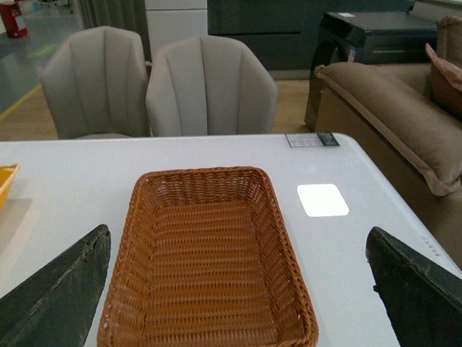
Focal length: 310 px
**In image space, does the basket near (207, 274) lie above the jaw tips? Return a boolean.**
False.

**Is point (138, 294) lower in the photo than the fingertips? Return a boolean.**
True.

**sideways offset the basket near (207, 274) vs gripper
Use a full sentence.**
The horizontal offset in the image from the tool tip to the basket near (207, 274) is 0.018 metres to the left.

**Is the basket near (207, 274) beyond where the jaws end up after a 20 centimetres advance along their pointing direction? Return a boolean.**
true

